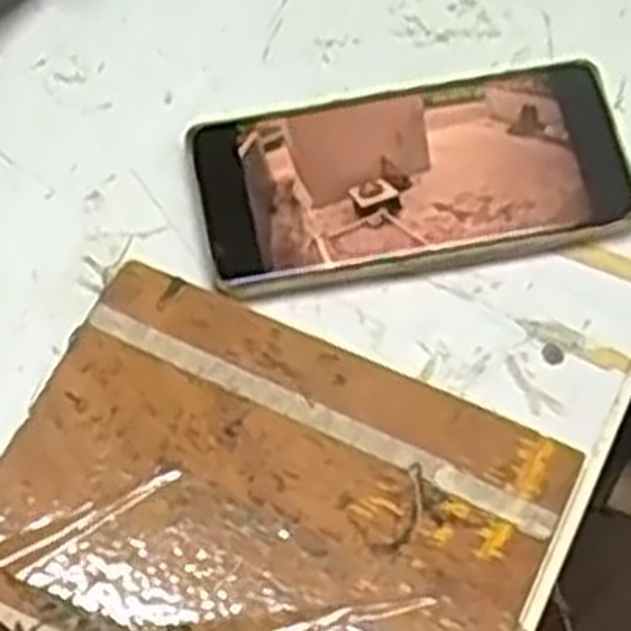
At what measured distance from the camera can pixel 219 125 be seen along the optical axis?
0.457 m

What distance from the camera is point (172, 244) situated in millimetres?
447

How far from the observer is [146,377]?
0.406 meters

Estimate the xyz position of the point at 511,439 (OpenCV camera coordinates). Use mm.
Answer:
(67, 42, 397)

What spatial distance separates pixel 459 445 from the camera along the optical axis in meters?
0.395

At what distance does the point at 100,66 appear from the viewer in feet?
1.599

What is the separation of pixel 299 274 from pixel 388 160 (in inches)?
2.29

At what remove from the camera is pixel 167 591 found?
37.0cm

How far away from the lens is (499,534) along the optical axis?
1.246 feet

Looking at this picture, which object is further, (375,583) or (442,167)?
(442,167)

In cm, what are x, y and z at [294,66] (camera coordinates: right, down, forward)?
(-0.8, -9.9, 48.8)

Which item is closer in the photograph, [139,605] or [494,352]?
[139,605]

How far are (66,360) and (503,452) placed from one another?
15.3cm

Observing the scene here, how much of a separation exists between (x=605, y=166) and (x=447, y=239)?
68 millimetres

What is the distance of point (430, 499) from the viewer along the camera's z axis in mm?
386

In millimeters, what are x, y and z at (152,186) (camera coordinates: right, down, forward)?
(-62, -48, 459)

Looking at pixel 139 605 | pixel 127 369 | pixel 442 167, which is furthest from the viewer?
pixel 442 167

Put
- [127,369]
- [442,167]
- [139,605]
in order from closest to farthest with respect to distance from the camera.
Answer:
[139,605] → [127,369] → [442,167]

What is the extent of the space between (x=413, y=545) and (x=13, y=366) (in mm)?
156

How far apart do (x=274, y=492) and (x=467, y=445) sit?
2.66 inches

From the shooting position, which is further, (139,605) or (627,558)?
(627,558)

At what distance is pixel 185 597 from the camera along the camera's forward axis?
369 mm
